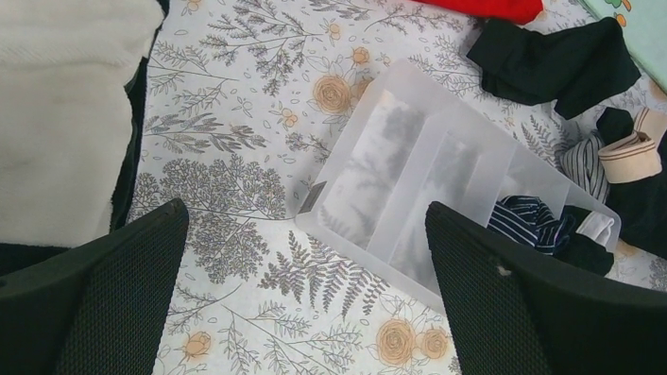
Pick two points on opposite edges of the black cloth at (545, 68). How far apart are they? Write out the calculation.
True size ≈ 16.4 cm
Endpoints: (482, 69), (637, 68)
Size in the image = sqrt((637 - 482)^2 + (69 - 68)^2) = 155 px
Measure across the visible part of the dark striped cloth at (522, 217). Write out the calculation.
True size ≈ 7.0 cm
Endpoints: (495, 205), (567, 238)
Size in the image = sqrt((567 - 495)^2 + (238 - 205)^2) = 79 px
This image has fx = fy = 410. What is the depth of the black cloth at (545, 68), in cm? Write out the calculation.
Depth = focal length * true size / size in the image = 410 * 16.4 / 155 = 43.4 cm
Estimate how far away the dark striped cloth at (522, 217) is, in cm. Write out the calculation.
Depth = focal length * true size / size in the image = 410 * 7.0 / 79 = 36.3 cm
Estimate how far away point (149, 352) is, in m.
0.115
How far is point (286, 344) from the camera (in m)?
0.335
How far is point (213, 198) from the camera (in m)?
0.341
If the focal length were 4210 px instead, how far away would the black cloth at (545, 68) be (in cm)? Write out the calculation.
Depth = focal length * true size / size in the image = 4210 * 16.4 / 155 = 445.4 cm
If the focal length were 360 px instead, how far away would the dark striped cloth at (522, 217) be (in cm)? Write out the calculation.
Depth = focal length * true size / size in the image = 360 * 7.0 / 79 = 31.9 cm
